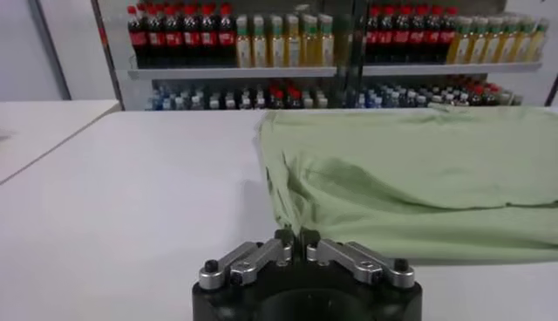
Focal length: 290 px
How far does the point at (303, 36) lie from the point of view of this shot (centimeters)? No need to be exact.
121 cm

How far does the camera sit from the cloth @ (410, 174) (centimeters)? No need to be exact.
31 cm

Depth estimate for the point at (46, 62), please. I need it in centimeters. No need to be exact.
171 cm

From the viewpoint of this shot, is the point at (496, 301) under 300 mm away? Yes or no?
yes

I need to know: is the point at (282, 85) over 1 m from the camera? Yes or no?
yes

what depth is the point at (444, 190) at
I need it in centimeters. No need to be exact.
29 cm

